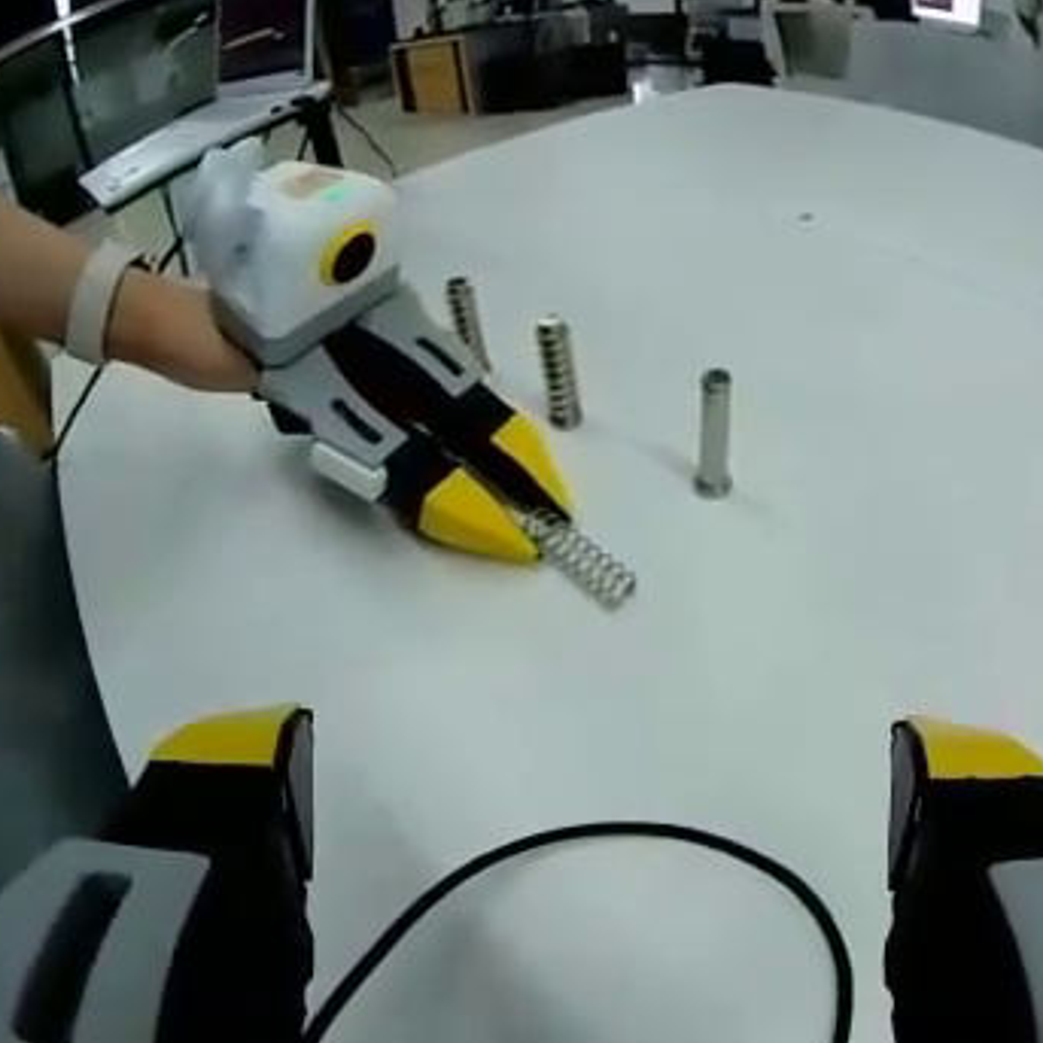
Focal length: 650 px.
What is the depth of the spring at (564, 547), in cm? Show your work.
Physical size ≈ 5.3 cm
Edges: (525, 517), (629, 597)
Size in pixels = √((629 − 525)² + (597 − 517)²) = 131 px
Distance from the camera = focal length × physical size / size in pixels = 650 × 5.3 / 131 = 26.3 cm
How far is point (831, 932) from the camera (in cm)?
13.3
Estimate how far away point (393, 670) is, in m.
0.22
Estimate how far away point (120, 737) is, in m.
0.19
